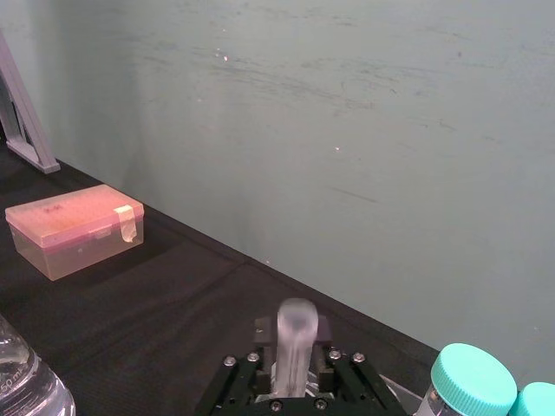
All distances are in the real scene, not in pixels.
The distance of the spot at pixel column 397, row 276 from the spot at pixel column 287, row 146 is about 37.1cm.
The depth of the spot at pixel column 397, row 276 is 72.7cm.
From the lens, the spot at pixel column 224, row 87 is about 79.8cm away.
The Euclidean distance from the spot at pixel column 401, row 208 to the spot at pixel column 104, row 344 measures 55.7cm.
The spot at pixel column 287, row 146 has a depth from the camera of 76.1cm.
The actual distance between the spot at pixel column 224, row 87 and the spot at pixel column 348, row 169 is close to 35.1cm.
From the look of it, the spot at pixel column 401, row 208 is 66.9cm from the camera.
